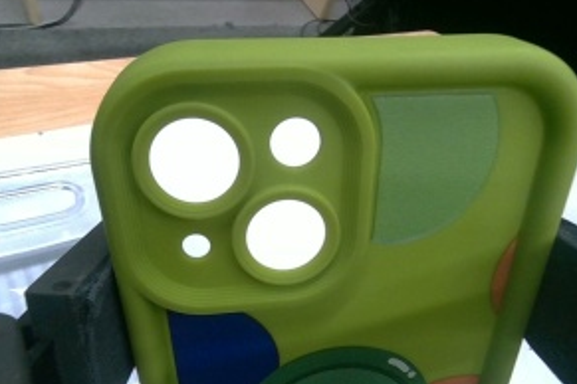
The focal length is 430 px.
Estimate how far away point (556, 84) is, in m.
0.064
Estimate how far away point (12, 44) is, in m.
1.233
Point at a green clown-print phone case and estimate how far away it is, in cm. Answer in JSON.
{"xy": [334, 173], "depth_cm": 6.6}
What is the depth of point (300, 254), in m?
0.071
